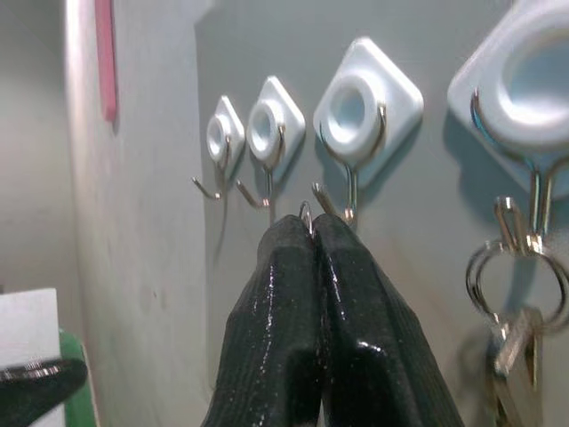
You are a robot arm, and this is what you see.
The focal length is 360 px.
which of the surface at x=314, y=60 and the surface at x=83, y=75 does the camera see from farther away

the surface at x=83, y=75

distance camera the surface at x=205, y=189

270 millimeters

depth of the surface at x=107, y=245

818 millimeters

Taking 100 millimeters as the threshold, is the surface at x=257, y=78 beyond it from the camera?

yes

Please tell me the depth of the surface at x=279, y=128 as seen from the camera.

167 millimeters

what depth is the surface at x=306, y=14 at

153 millimeters

